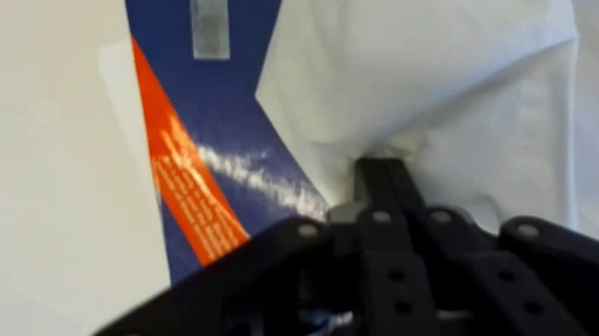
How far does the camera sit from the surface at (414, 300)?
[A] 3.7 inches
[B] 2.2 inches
[A]
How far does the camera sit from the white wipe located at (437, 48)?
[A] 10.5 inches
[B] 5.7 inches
[B]
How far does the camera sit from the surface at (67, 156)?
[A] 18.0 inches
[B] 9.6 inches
[B]
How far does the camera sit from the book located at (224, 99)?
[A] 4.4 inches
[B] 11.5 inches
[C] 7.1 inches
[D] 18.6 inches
[C]
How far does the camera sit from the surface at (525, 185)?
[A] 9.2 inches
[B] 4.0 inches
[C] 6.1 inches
[C]
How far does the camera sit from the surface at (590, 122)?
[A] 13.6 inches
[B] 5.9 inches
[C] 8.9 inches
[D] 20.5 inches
[B]
